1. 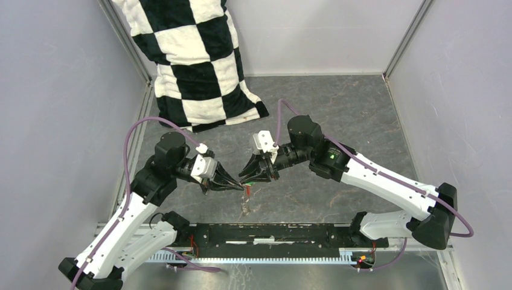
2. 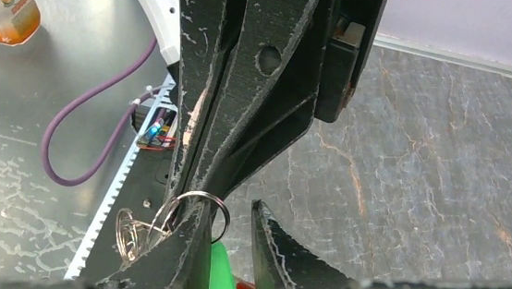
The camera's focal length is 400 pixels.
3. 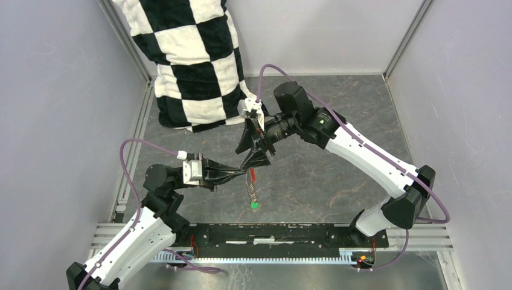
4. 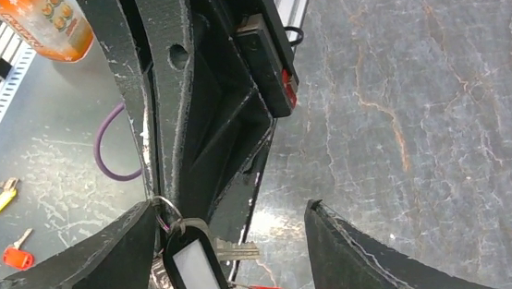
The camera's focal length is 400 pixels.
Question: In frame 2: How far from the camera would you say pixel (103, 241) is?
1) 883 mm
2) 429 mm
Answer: 2)

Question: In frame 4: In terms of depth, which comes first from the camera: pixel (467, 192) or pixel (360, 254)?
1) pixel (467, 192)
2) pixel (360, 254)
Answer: 2)

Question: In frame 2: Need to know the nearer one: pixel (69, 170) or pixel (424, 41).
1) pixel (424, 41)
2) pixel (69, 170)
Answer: 2)

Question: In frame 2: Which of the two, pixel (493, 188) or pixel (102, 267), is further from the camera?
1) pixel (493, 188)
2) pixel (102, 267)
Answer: 1)

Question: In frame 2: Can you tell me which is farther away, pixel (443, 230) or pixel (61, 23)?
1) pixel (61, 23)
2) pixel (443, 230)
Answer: 1)

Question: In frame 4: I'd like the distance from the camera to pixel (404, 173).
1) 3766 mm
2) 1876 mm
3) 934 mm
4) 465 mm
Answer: 4)

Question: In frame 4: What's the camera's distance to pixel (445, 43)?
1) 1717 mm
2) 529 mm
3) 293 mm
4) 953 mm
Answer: 2)

